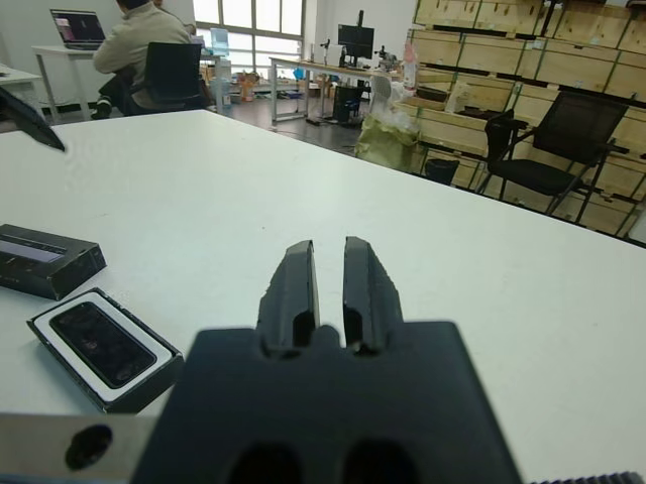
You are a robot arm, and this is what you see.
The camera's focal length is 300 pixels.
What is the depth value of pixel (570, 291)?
34.9cm.
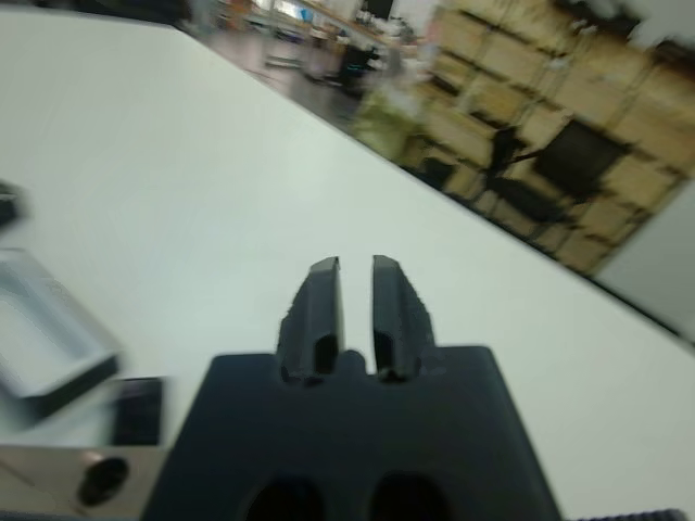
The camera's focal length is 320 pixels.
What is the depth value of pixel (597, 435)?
29.2cm.
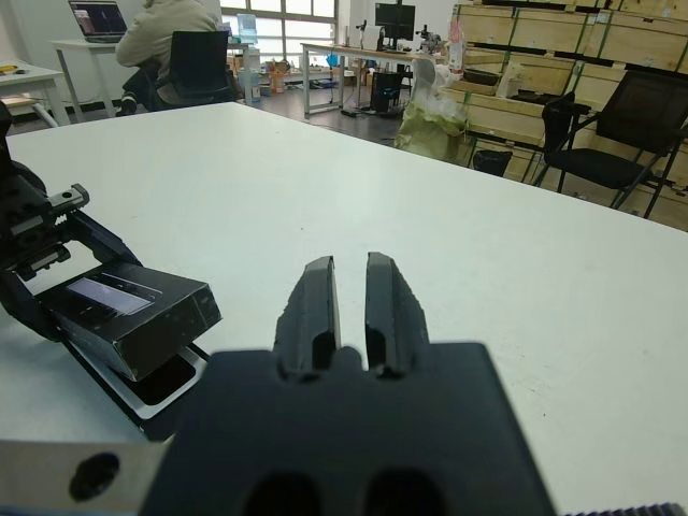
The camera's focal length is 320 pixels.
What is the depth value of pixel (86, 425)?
18.0cm.
